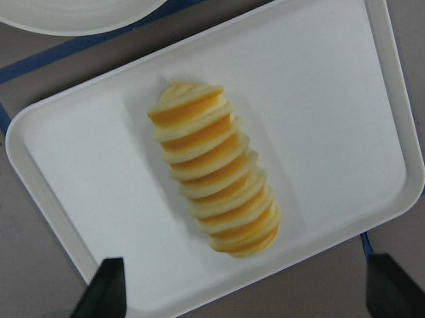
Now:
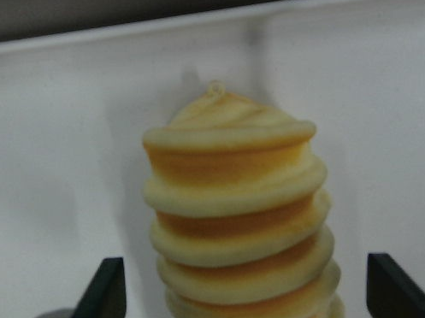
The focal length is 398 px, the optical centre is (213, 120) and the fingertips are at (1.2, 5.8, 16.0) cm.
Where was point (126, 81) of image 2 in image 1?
[132, 90]
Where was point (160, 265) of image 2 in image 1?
[171, 171]
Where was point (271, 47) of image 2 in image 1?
[195, 56]
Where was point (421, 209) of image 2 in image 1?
[294, 114]
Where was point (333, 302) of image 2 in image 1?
[257, 168]
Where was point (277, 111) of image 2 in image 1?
[203, 84]
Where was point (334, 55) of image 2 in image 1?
[226, 52]
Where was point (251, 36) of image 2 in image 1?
[184, 54]
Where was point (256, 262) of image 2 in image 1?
[210, 151]
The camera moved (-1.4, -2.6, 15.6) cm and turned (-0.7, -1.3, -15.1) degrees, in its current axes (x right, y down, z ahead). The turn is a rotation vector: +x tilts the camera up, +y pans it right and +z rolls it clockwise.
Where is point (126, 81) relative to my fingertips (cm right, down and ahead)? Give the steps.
Same point in image 1: (132, 90)
Lens distortion: small, but there's too little parallax to triangulate reliably
Depth ≈ 14.6 cm
Right of the camera = (x − centre x) × depth / focal length = (126 − 213) × 14.6 / 398 = -3.2 cm
Down from the camera = (y − centre y) × depth / focal length = (81 − 120) × 14.6 / 398 = -1.4 cm
Offset = (right, down, depth) − fingertips = (-3.2, -1.4, 14.6) − (1.2, 5.8, 16.0) = (-4.4, -7.2, -1.4) cm
Between the fingers? no
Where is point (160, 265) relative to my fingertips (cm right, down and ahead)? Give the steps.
Same point in image 1: (171, 171)
Lens distortion: small
Corrected for the turn = (171, 171) rotated by (0.7, 1.3, 15.1) degrees = (169, 155)
Shift in y = 155 − 265 = -110 px
Pixels from centre = 155 − 120 = 35 px
Depth = (focal length × move down − pixels from centre × move ahead) / shift = (398 × (-2.6) − 35 × 15.6) / (-110) = (-1034.8 − 546) / (-110) = -1580.8 / (-110) = 14.4 cm
Right of the camera = (x − centre x) × depth / focal length = (160 − 213) × 14.4 / 398 = -1.9 cm
Down from the camera = (y − centre y) × depth / focal length = (265 − 120) × 14.4 / 398 = 5.2 cm
Offset = (right, down, depth) − fingertips = (-1.9, 5.2, 14.4) − (1.2, 5.8, 16.0) = (-3.1, -0.6, -1.6) cm
Between the fingers? maybe
